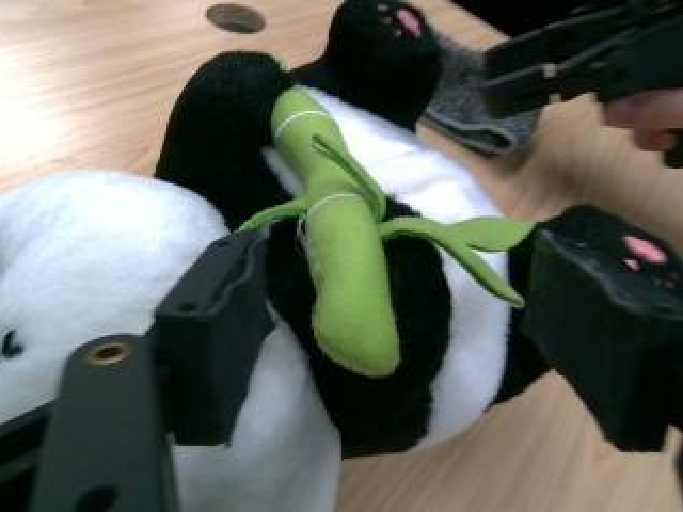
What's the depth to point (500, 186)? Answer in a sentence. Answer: The distance from the camera to point (500, 186) comes out to 32.4 centimeters.
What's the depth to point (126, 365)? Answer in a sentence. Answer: The distance from the camera to point (126, 365) comes out to 6.5 centimeters.
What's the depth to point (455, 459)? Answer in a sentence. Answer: The distance from the camera to point (455, 459) comes out to 19.9 centimeters.
